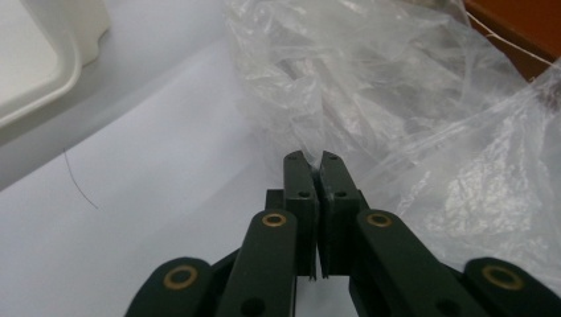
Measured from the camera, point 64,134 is 0.12m away.
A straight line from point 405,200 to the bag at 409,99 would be 0.05m long.
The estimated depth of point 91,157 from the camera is 0.11m.
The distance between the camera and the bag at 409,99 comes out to 0.12m.
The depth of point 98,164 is 0.11m.
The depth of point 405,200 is 0.10m.
